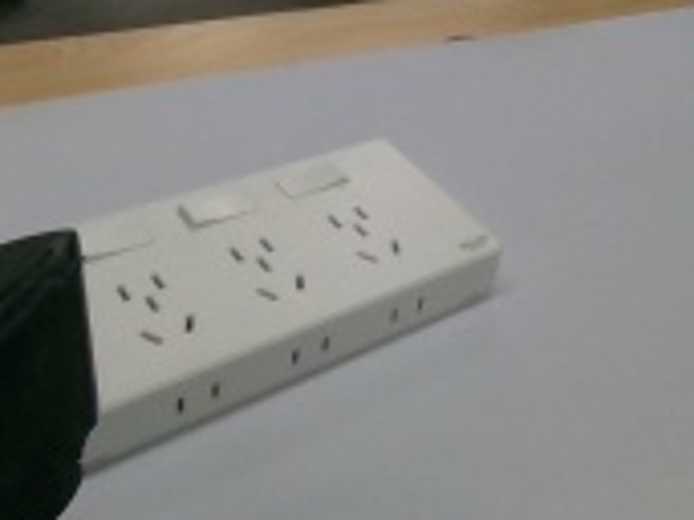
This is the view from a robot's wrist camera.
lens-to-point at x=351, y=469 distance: 297 millimetres.
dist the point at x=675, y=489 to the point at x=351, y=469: 114 millimetres.
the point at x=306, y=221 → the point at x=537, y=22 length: 353 millimetres.
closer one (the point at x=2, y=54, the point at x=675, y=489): The point at x=675, y=489.
